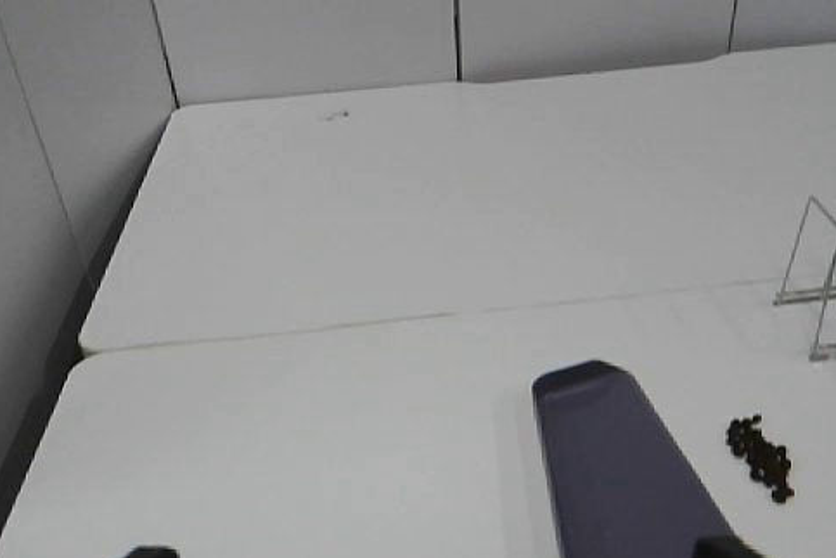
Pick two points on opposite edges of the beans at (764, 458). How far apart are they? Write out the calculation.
Physical span ~ 6.3 cm
Edge pixels: (736, 419), (791, 495)
Span in pixels = sqrt((791 - 736)**2 + (495 - 419)**2) = 94 px
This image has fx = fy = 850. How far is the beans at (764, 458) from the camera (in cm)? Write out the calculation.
Distance from the camera = focal length * physical span / span in pixels = 850 * 6.3 / 94 = 57.0 cm
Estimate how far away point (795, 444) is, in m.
0.550
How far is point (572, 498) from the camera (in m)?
0.522
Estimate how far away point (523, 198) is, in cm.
80.5
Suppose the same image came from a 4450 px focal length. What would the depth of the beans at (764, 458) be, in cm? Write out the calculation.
Distance from the camera = focal length * physical span / span in pixels = 4450 * 6.3 / 94 = 298.2 cm
